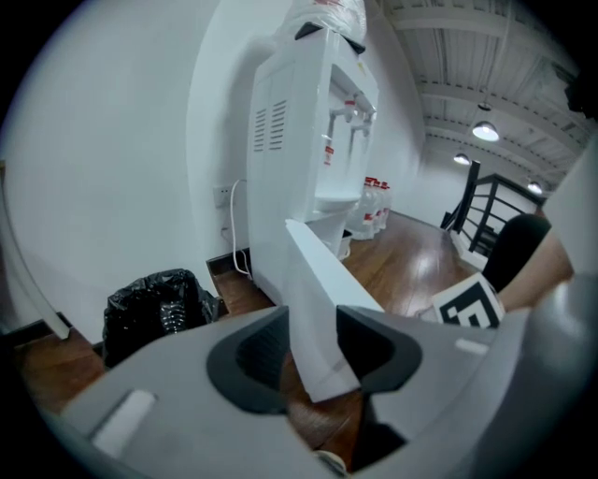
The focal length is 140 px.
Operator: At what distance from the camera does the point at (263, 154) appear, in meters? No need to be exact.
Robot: 0.33 m from the camera.
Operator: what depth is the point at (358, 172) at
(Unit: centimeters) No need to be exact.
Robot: Approximately 42 cm.
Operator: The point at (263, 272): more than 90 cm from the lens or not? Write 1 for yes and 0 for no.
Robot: 0
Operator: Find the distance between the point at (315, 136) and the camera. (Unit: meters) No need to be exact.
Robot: The depth is 0.22 m.
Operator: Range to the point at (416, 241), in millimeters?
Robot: Around 1270 mm.
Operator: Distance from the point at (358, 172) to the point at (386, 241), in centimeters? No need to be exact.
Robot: That's roughly 98 cm.
